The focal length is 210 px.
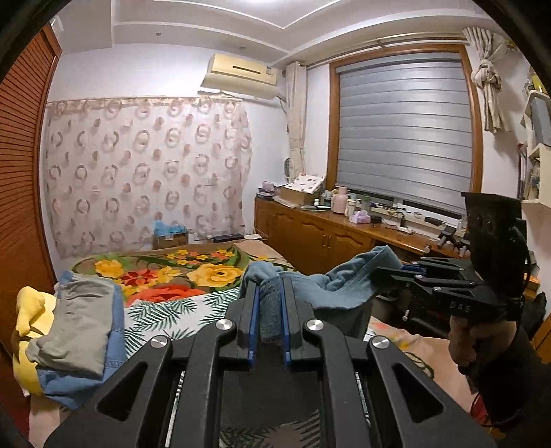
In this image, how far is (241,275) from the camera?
1.15 meters

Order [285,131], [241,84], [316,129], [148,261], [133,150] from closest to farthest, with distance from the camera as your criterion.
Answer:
[148,261], [133,150], [241,84], [316,129], [285,131]

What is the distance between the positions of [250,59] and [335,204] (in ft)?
6.19

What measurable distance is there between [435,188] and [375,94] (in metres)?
0.98

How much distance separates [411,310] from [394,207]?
0.91 m

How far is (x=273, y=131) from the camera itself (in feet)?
7.52

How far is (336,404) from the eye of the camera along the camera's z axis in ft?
0.13

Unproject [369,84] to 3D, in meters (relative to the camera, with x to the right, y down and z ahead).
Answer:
(0.878, -1.307, 1.541)

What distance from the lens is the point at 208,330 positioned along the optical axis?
6.9cm

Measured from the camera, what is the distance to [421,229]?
4.385 feet

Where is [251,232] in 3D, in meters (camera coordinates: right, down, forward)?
(-0.276, 0.094, 2.420)

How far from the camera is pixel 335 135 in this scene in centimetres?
193.2

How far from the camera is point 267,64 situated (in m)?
2.00

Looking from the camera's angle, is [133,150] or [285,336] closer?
[285,336]

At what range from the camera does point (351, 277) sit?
179 millimetres

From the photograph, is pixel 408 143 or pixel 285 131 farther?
pixel 285 131

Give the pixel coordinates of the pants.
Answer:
[344, 286]

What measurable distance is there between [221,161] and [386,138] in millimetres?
1568

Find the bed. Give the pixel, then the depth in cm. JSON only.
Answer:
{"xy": [178, 310], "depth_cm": 42.9}
